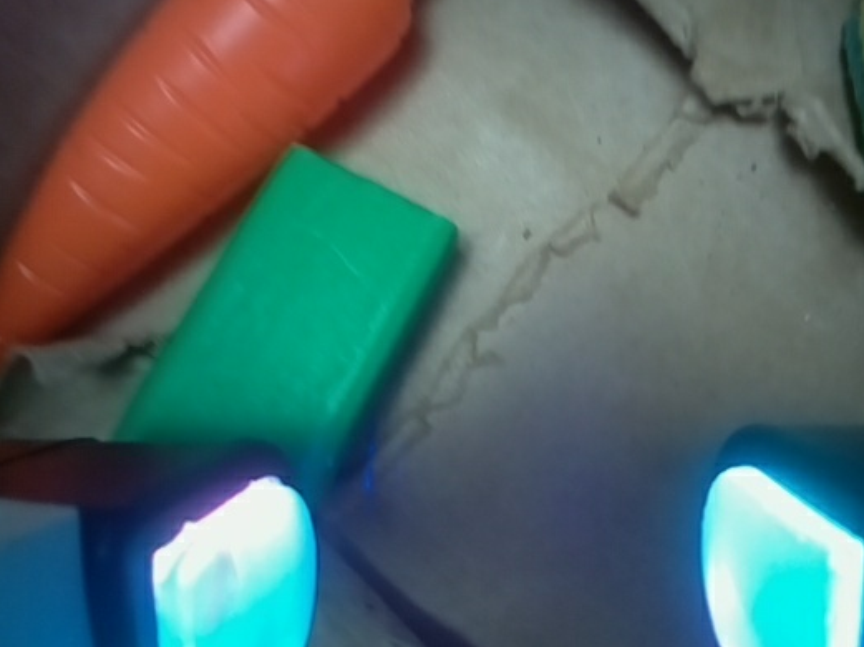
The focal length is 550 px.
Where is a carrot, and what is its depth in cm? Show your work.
Position in the image: (289, 10)
Edge pixels: (109, 70), (235, 195)
Size in the image = sqrt((235 - 109)^2 + (195 - 70)^2) = 177 px
Physical size ≈ 2.5 cm
Distance = focal length * physical size / size in the image = 550 * 2.5 / 177 = 7.8 cm
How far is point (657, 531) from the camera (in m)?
0.091
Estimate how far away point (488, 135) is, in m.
0.096
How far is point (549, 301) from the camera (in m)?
0.094
